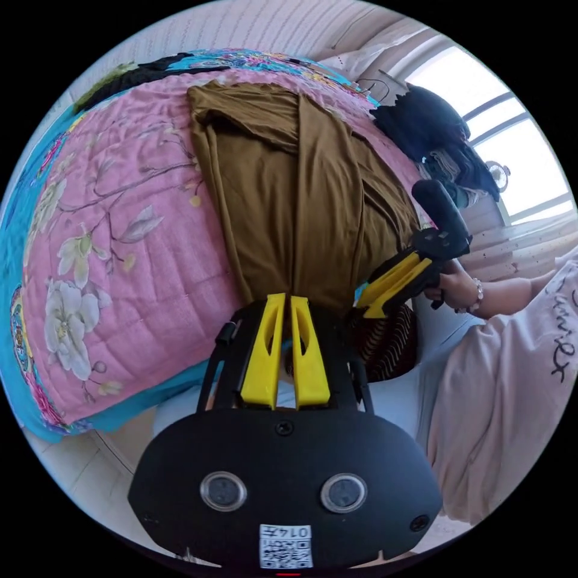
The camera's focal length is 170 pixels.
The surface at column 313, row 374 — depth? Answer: 69 mm
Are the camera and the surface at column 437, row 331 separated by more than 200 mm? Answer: yes
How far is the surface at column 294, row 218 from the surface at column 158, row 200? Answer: 191 mm
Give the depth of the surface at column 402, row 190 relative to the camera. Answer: 361 mm
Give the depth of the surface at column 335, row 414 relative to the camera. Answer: 49 mm
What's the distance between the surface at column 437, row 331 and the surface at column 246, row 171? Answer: 509 mm
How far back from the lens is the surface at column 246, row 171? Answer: 205 mm
